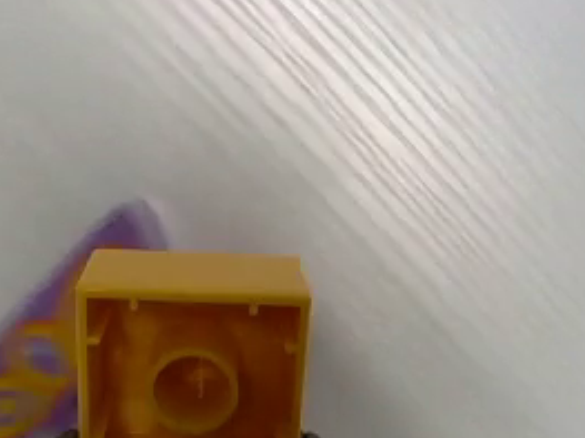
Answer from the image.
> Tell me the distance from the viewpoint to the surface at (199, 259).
around 13.2 cm
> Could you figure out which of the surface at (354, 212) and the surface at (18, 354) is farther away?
the surface at (354, 212)
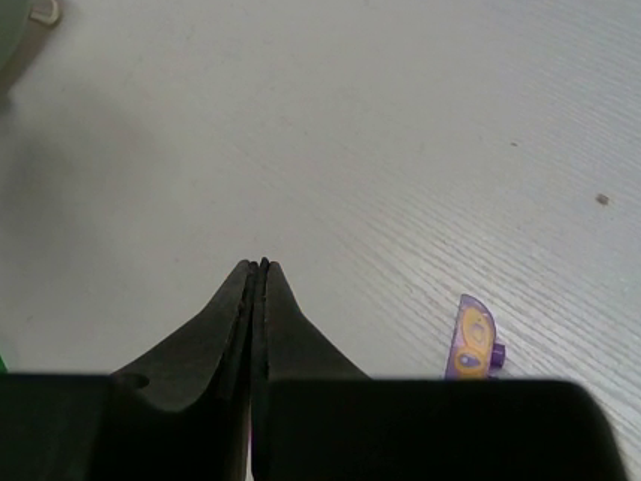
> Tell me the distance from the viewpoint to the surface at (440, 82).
around 36.5 cm
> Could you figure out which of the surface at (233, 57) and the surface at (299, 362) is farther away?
the surface at (233, 57)
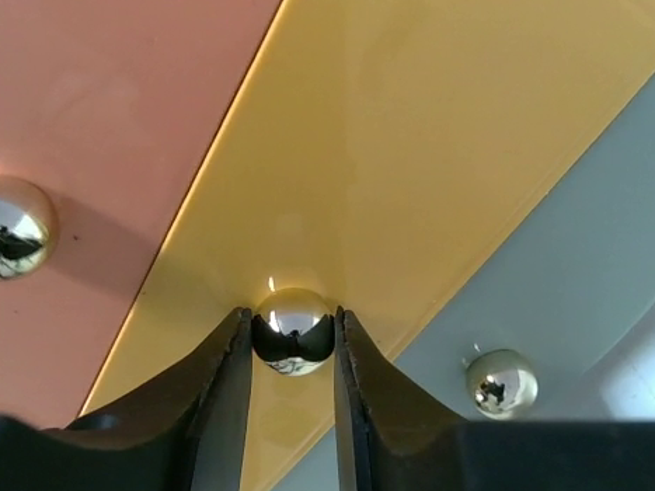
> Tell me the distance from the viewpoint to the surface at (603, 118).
around 12.7 cm
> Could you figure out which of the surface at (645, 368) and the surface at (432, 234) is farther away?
the surface at (645, 368)
